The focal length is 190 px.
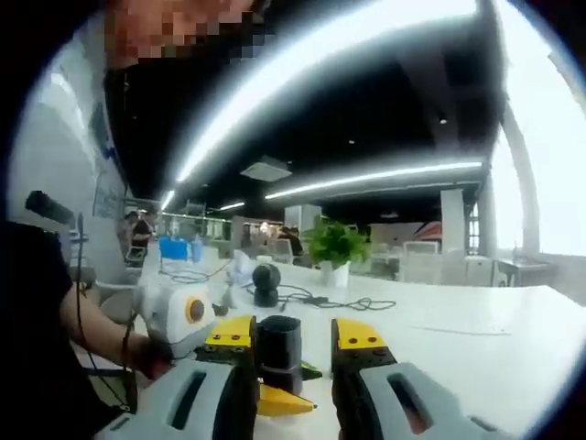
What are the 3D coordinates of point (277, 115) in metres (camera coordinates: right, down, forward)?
(-0.333, -1.510, 2.351)

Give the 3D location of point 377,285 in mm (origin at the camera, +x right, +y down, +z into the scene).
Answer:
(384, 304, 902)

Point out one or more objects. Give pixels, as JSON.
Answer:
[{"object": "cap", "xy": [279, 348]}]

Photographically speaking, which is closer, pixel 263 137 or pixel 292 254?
pixel 263 137

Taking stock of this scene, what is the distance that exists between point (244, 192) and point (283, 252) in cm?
262.4

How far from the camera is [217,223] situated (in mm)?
4996

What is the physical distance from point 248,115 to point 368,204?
378.5 cm

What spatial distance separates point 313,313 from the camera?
0.548 m

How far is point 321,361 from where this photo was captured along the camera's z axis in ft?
0.945

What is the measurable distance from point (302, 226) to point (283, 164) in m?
1.708

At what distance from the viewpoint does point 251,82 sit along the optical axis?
162.1 cm

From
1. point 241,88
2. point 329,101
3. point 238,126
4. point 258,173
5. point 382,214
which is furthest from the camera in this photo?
point 382,214

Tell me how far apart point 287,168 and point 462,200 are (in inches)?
172.00

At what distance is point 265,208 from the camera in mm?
5316

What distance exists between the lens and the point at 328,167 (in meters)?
3.823

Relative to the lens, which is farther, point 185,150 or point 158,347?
point 185,150

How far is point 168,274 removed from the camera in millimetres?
758

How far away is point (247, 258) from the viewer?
83.2 cm
